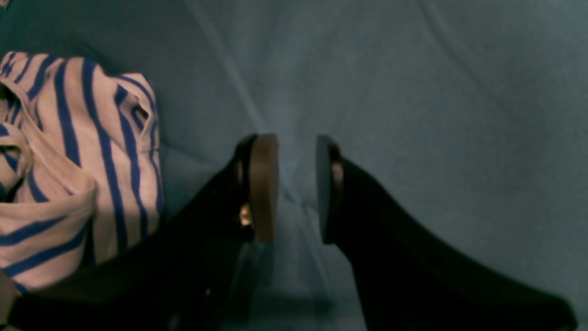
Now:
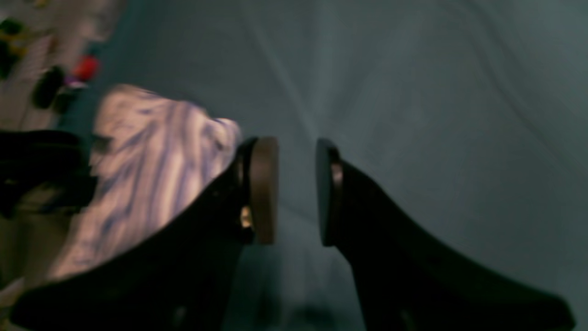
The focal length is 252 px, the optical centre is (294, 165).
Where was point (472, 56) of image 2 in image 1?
out of view
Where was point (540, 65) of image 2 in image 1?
out of view
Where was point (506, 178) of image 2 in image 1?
[427, 113]
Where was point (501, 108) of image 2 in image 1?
[423, 39]
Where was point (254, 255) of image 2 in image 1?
hidden
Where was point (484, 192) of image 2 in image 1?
[408, 129]
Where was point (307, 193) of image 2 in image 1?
hidden
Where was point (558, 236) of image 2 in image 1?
[472, 164]
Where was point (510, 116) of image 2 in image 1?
[431, 48]
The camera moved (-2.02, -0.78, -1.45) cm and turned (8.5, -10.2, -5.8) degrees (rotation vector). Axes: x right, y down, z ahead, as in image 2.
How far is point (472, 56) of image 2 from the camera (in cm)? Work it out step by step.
In image 1: out of view, so can't triangulate
Depth ≈ 16.2 cm
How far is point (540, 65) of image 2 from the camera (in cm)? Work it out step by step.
In image 1: out of view, so can't triangulate
Depth ≈ 14.5 cm
